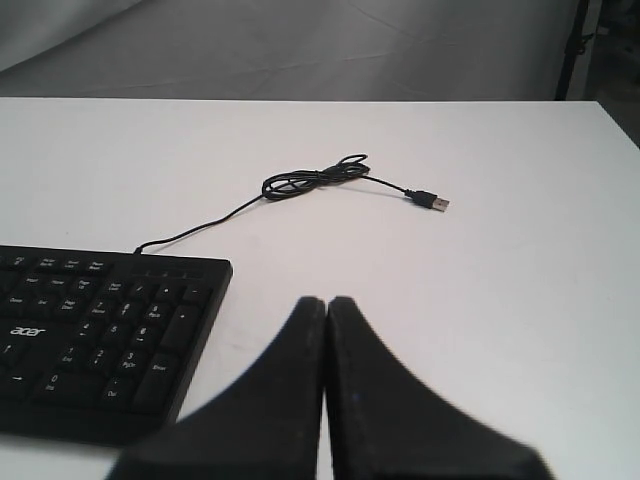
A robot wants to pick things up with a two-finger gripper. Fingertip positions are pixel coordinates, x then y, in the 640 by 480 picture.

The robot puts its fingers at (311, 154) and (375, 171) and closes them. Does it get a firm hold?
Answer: No

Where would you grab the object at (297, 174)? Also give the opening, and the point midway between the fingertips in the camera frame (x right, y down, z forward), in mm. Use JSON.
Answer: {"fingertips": [[316, 164], [381, 183]], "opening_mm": 78, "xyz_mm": [30, -48, 511]}

